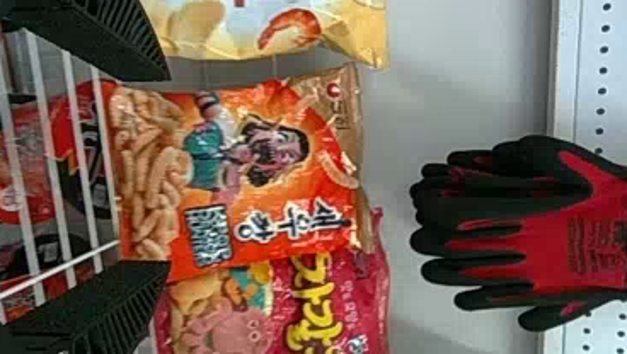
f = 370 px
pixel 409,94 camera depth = 36 centimetres
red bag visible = Y
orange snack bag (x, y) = 230,171
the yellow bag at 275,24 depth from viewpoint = 29 centimetres
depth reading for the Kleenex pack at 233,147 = Not in view
